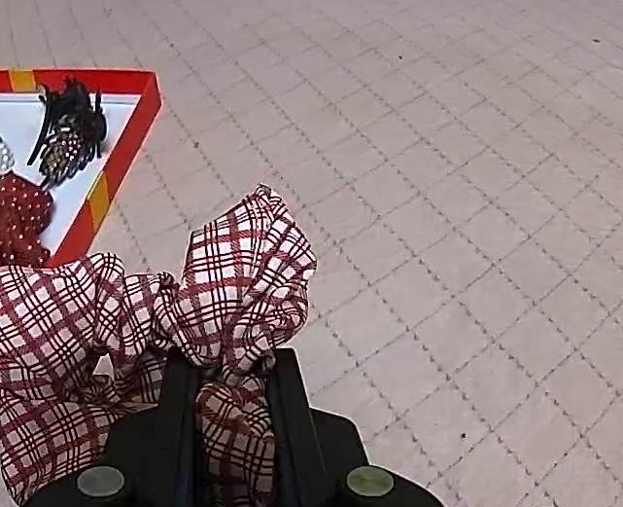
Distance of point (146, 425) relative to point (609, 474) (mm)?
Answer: 244 mm
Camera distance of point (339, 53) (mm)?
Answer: 472 mm
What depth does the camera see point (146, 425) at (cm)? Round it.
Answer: 9 cm
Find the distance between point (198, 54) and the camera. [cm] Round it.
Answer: 48 cm
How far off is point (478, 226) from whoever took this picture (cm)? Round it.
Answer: 35 cm
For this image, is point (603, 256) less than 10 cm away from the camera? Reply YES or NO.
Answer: NO
